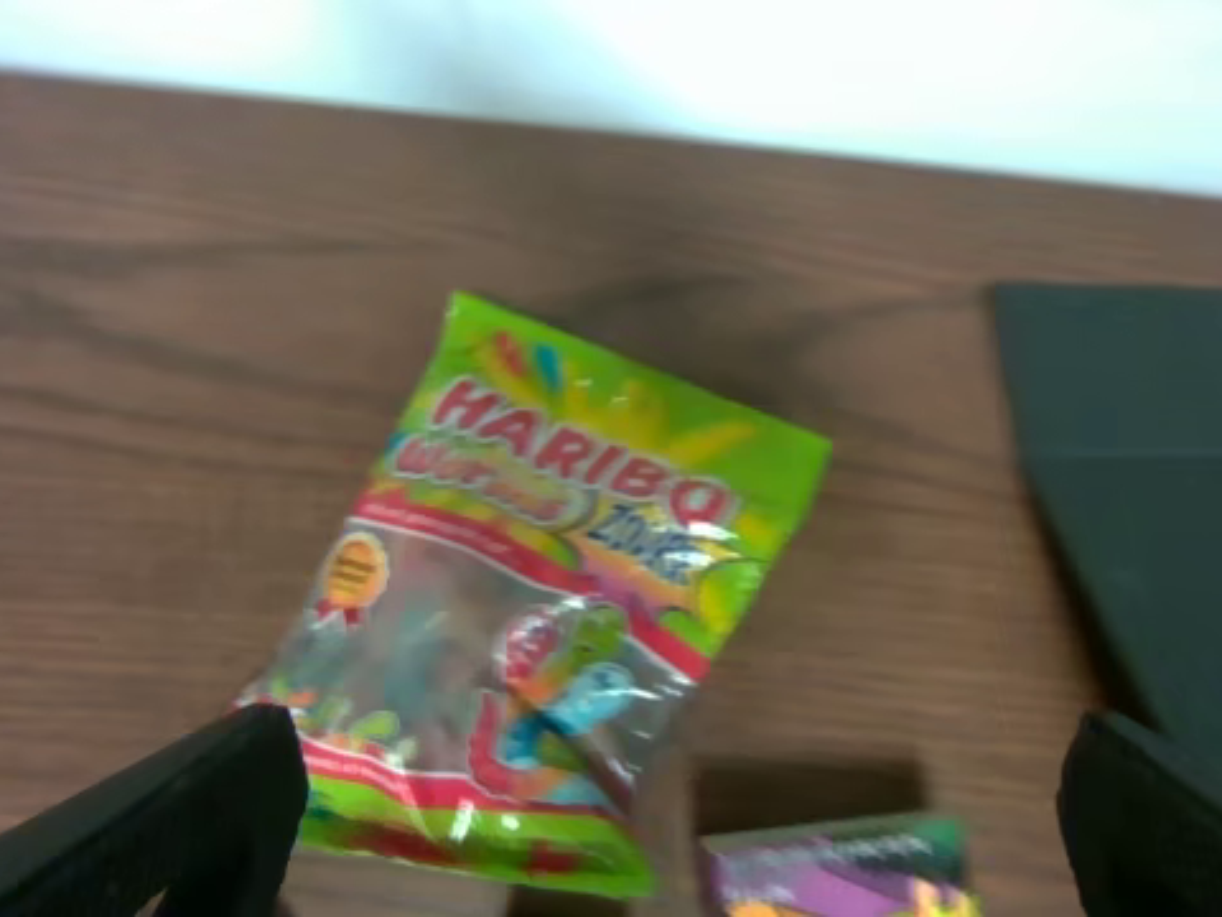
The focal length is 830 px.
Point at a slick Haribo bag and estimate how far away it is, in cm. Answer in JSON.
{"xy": [586, 495], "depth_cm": 26.9}
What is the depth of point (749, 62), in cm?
33.9
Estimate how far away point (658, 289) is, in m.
0.33
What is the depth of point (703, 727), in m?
0.27
